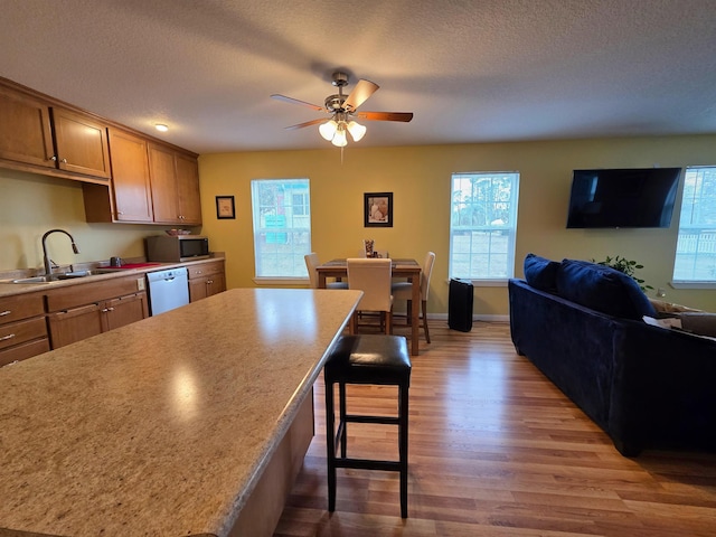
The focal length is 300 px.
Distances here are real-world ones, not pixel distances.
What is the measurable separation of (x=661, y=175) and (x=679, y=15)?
265 centimetres

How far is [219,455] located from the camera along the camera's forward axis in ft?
1.60

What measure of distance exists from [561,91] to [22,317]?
4.38 meters

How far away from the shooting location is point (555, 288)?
7.75 feet

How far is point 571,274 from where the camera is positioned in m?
2.09

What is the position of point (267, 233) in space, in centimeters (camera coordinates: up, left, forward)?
(52, 133, 440)

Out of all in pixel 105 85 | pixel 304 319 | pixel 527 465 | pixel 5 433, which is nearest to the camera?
pixel 5 433

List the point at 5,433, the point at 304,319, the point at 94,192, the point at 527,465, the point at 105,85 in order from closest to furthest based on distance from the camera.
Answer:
the point at 5,433 → the point at 304,319 → the point at 527,465 → the point at 105,85 → the point at 94,192

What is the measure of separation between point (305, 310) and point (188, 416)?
0.80 meters

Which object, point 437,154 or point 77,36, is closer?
point 77,36

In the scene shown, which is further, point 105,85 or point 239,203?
point 239,203

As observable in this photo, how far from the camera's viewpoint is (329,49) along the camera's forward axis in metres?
1.88

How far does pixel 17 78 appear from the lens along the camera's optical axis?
2141mm

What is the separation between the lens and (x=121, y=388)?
70cm

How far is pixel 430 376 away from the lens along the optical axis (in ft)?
8.49

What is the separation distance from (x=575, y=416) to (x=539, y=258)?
1.27 meters

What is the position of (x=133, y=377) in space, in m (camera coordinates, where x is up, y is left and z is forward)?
(-0.28, 0.57, 0.76)

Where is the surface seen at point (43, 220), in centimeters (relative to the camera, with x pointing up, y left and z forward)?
(43, 288, 272)

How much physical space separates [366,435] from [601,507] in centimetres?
116

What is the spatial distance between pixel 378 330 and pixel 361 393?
1.37 meters

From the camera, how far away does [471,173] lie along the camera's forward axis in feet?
13.0

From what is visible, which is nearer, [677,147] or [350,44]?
[350,44]

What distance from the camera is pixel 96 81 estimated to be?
220 cm
